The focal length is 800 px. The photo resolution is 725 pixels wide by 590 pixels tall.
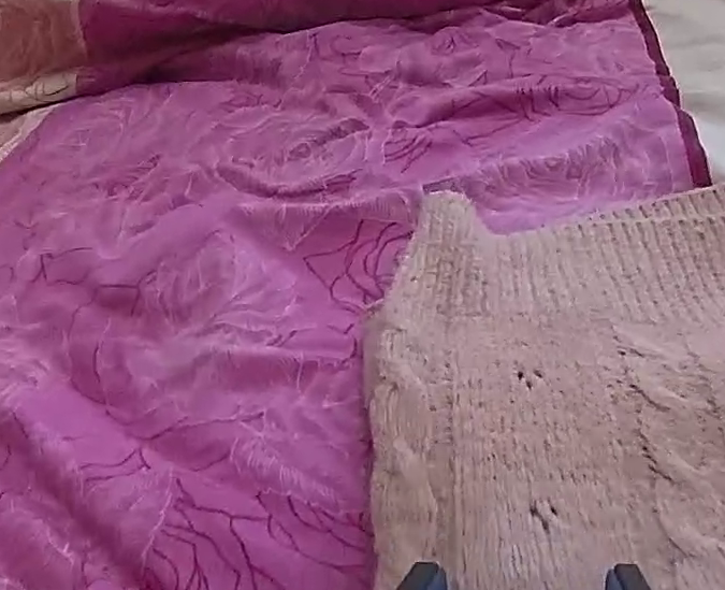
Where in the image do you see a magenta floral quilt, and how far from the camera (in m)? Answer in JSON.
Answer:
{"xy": [93, 325], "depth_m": 0.319}

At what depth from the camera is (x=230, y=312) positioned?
0.293 m

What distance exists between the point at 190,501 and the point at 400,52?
13.00 inches

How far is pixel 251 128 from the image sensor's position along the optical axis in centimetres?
44.1

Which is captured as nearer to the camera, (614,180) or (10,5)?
(614,180)

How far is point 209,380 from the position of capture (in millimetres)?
269

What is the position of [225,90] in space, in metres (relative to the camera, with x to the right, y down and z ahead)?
(-0.089, -0.129, 0.493)

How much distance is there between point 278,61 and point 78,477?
0.327m

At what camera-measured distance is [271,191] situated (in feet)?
1.262

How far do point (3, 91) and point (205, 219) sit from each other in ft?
1.023

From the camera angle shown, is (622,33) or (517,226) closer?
(517,226)

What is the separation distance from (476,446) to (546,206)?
0.170 m

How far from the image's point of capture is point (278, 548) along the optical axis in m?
0.207

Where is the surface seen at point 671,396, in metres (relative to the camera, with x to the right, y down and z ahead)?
(0.084, 0.027, 0.207)

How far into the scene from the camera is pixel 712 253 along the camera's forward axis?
26.9cm

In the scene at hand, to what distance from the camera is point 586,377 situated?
0.218 meters

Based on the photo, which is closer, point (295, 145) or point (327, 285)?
point (327, 285)

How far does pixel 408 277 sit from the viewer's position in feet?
0.857
